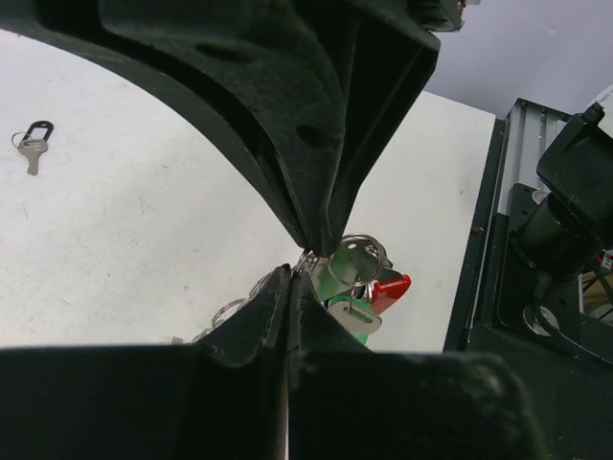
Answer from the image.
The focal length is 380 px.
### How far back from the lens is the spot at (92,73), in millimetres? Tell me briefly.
The spot at (92,73) is at a depth of 488mm.

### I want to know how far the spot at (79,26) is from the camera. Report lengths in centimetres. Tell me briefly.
The spot at (79,26) lies at roughly 5.3cm from the camera.

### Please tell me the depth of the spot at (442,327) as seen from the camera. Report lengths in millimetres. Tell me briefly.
Along the camera's viewing axis, the spot at (442,327) is 313mm out.

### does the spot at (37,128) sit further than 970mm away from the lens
No

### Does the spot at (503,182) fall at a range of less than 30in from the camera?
Yes

